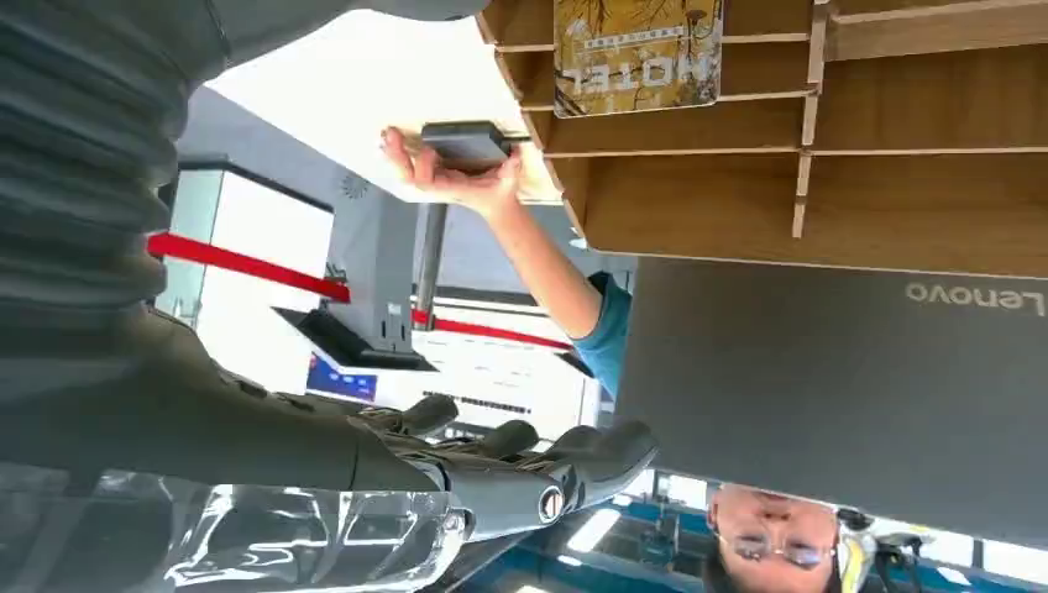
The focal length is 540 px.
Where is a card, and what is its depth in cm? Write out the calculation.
Position in the image: (637, 48)
Endpoints: (554, 58), (721, 58)
Size in the image = 721 - 554 = 167 px
Physical size ≈ 5.4 cm
Depth = focal length * physical size / size in the image = 540 * 5.4 / 167 = 17.5 cm
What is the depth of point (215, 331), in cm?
305.9
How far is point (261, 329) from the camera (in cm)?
331.6
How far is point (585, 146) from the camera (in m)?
0.224
